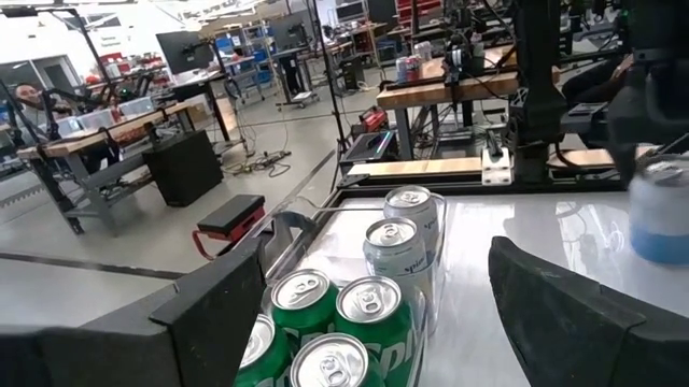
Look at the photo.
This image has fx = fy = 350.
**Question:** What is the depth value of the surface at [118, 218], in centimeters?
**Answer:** Around 341.6 cm

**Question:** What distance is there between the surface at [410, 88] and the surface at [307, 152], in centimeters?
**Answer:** Around 233.5 cm

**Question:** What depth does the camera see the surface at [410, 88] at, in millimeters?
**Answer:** Around 1691 mm

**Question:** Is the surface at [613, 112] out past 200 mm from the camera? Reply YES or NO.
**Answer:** YES

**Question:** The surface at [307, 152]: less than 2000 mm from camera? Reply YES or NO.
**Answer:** NO

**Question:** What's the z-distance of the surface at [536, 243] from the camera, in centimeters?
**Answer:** Around 48.7 cm

